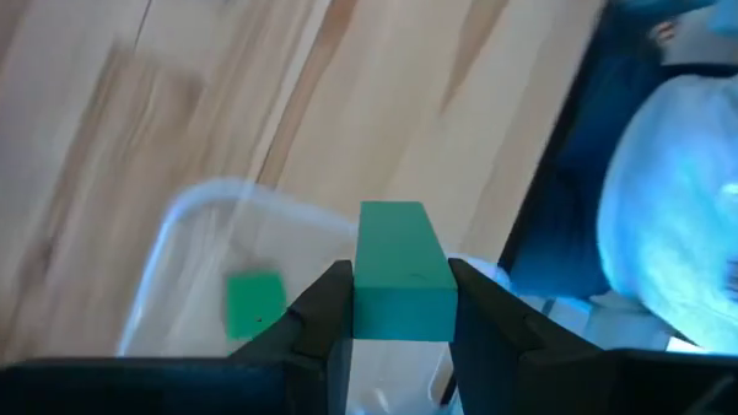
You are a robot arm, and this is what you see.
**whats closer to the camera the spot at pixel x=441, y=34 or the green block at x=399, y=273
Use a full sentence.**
Out of the spot at pixel x=441, y=34 and the green block at x=399, y=273, closest to the camera is the green block at x=399, y=273.

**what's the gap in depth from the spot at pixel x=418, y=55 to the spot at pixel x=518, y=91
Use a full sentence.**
From the camera, the spot at pixel x=518, y=91 is more distant than the spot at pixel x=418, y=55 by 57 mm.

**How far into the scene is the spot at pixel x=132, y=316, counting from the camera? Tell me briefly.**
The spot at pixel x=132, y=316 sits 211 mm from the camera.

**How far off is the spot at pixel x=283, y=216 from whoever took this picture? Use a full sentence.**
The camera depth at the spot at pixel x=283, y=216 is 245 mm.

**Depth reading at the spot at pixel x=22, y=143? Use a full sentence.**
The estimated depth of the spot at pixel x=22, y=143 from the camera is 174 mm.

